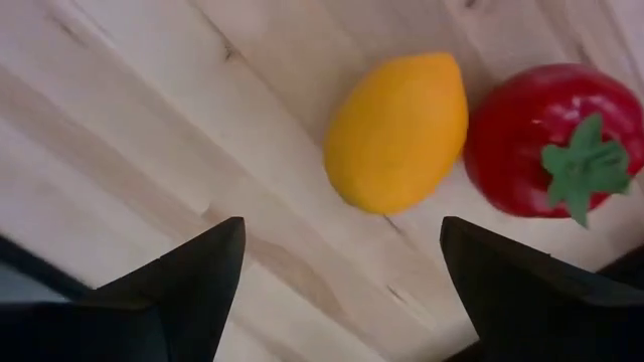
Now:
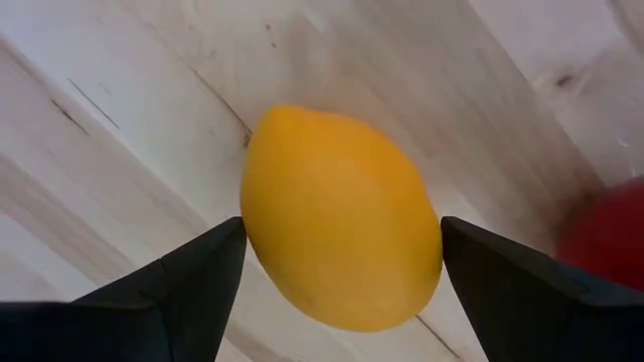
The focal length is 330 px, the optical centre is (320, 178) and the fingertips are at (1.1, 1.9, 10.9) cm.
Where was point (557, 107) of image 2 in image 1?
[466, 23]
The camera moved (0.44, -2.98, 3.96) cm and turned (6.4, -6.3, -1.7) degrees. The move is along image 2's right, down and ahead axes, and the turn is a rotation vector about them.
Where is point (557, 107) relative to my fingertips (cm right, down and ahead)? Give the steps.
Match in image 1: (466, 23)
Lens distortion: small
Corrected for the turn = (466, 23) rotated by (-6.4, 6.3, 1.7) degrees = (508, 64)
Disparity in x = 508 - 557 = -49 px
Pixels from centre = 508 - 320 = 188 px
Depth = (focal length · move right - pixels from centre · move ahead) / disparity = (330 · 0.44 - 188 · 3.96) / (-49) = (145.2 - 744.48) / (-49) = -599.28 / (-49) = 12.2 cm
Right of the camera ≈ 8.9 cm
Down from the camera ≈ -2.7 cm
From the fingertips = (right, down, depth) - fingertips = (8.9, -2.7, 12.2) - (1.1, 1.9, 10.9) = (7.8, -4.6, 1.3) cm
Between the fingers? no
